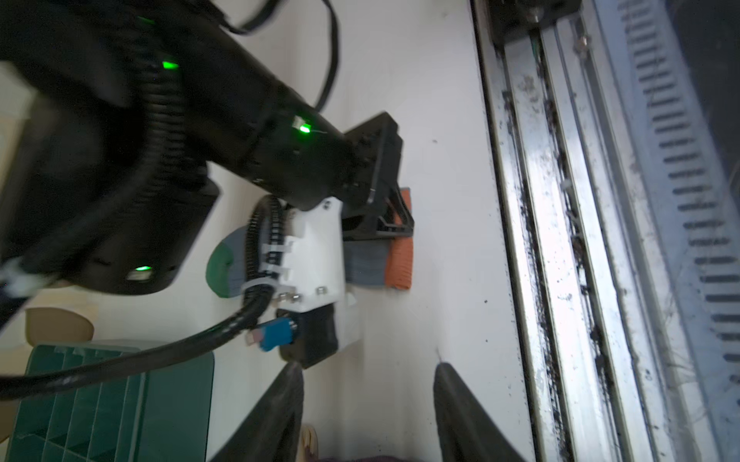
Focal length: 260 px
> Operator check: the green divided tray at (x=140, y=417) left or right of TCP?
Left.
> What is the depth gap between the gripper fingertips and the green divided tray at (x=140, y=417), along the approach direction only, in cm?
8.9 cm.
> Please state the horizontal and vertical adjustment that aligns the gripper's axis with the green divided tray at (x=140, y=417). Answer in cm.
Left 22.2 cm / down 17.7 cm.
